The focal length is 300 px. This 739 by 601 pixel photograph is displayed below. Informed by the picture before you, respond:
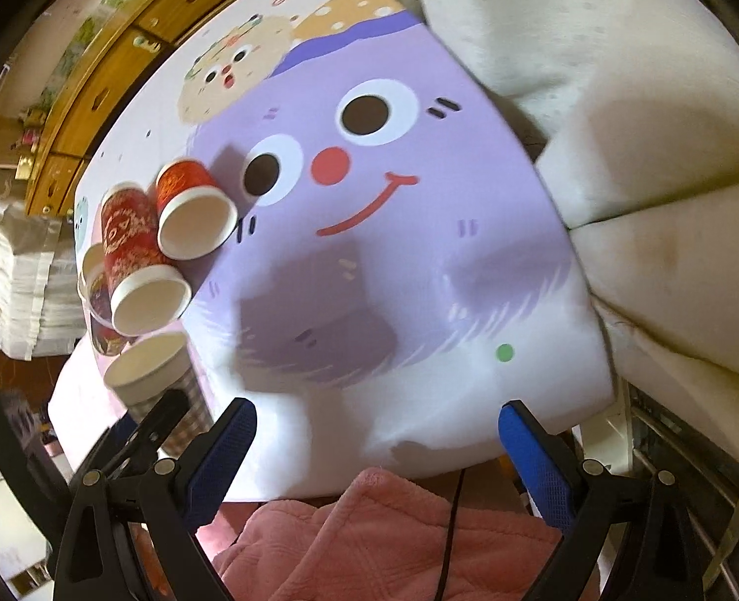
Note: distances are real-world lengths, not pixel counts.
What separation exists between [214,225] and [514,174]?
0.797 ft

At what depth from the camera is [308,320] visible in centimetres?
23.5

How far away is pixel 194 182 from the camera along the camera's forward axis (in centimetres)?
20.5

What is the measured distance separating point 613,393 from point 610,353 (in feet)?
0.110

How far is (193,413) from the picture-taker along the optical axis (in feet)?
0.615

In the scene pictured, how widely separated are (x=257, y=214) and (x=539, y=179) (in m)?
0.226

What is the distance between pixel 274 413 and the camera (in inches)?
9.98

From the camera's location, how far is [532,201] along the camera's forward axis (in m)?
0.181

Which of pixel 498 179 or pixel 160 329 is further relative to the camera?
pixel 160 329

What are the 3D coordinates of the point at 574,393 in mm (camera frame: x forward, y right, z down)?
(180, 152, 67)

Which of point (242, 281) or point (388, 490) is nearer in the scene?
point (388, 490)

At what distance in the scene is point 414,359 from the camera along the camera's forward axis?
0.214m

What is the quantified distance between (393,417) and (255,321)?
0.463 feet

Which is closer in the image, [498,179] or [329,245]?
[498,179]

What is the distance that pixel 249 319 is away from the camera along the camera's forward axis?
0.829 ft

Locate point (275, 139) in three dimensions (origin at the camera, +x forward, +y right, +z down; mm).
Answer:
(236, -85, -145)

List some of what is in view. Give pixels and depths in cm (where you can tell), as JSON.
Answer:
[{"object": "mat", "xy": [413, 288], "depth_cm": 21.1}, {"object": "cream cushion", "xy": [634, 129]}, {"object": "pink blanket", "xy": [389, 548]}]

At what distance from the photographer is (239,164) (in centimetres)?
24.8
